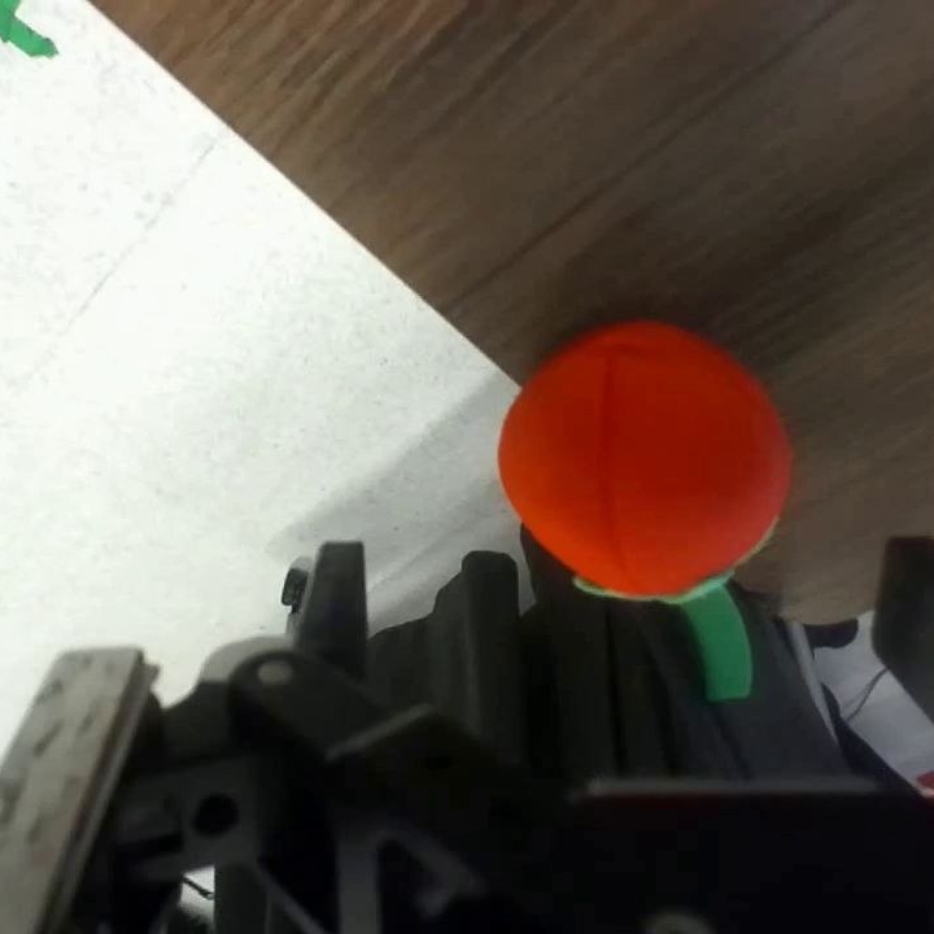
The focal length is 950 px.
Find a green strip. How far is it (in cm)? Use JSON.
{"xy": [11, 36], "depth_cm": 83.9}
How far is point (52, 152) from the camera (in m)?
0.917
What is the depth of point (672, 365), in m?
0.171
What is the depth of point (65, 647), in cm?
149.9
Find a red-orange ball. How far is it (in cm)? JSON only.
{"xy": [645, 452], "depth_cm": 16.9}
